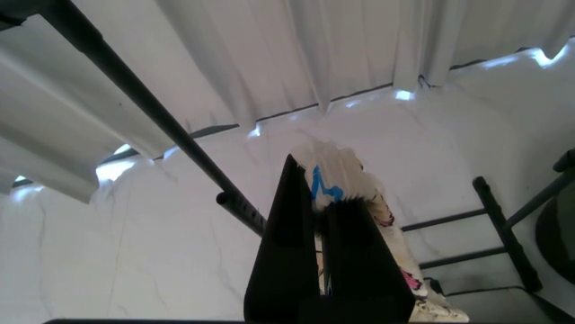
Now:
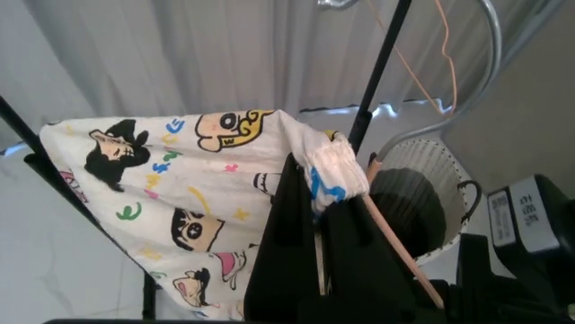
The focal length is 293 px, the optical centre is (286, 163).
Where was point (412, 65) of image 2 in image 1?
out of view
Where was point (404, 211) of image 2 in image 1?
out of view
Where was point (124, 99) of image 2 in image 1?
[253, 94]
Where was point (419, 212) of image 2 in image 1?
out of view
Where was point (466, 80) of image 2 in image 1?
out of view
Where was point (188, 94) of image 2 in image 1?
[317, 76]
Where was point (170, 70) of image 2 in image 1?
[298, 53]
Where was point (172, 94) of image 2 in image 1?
[299, 79]
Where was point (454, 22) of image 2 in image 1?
out of view
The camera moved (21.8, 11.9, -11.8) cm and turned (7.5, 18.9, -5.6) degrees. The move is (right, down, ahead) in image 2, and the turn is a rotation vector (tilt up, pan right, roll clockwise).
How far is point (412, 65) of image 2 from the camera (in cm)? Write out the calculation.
Same point in image 1: out of view, so can't triangulate
Depth by eye ≈ 160.5 cm
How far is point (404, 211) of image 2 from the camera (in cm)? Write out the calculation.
Same point in image 1: out of view, so can't triangulate
Depth by eye ≈ 128.1 cm
